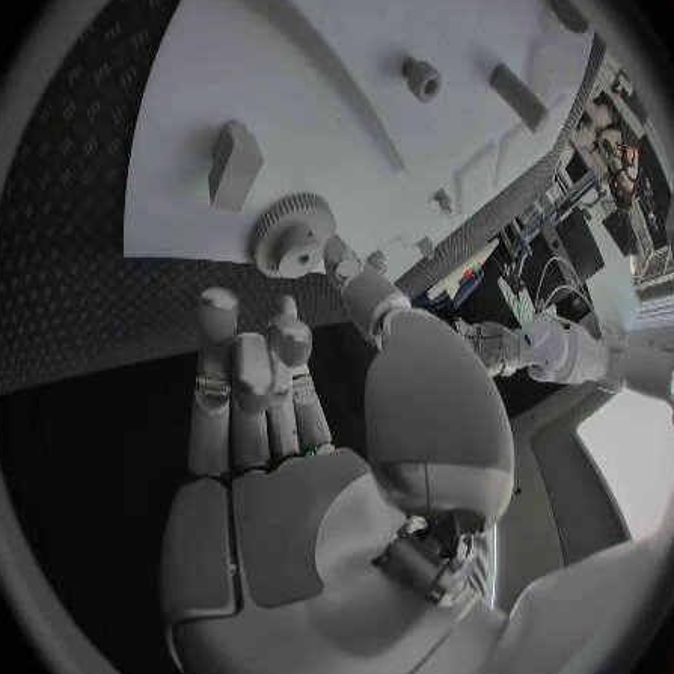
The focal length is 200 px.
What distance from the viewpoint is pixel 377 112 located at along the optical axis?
76 mm

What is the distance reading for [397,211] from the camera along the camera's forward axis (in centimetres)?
17.6

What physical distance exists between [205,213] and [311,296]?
6.61 inches

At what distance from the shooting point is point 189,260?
107 mm

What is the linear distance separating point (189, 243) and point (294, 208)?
64 mm

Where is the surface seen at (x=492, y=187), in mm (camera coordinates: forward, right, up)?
(208, 221, 168)

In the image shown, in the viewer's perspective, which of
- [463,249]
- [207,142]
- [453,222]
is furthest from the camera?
[463,249]

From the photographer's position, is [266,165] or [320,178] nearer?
[266,165]

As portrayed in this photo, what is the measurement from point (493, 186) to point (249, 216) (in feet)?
1.023

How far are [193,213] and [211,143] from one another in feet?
0.106

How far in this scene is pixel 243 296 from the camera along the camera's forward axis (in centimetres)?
16.8

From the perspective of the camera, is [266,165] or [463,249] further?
[463,249]

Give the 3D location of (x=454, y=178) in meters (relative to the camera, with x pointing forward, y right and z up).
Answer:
(0.164, 0.122, 0.130)

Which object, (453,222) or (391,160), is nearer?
(391,160)

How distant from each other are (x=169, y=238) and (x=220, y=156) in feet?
0.182

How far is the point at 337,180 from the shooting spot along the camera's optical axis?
11.3 cm

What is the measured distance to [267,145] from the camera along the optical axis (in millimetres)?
74

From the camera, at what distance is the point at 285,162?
0.087 m

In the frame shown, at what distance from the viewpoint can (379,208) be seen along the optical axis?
0.159 metres

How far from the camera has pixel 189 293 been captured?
12.7cm

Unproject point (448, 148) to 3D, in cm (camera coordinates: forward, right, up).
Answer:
(11.9, 8.8, 11.9)

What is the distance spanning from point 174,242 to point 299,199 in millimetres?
74

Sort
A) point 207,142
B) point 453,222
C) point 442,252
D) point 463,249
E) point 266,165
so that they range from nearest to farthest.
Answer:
point 207,142 < point 266,165 < point 453,222 < point 442,252 < point 463,249
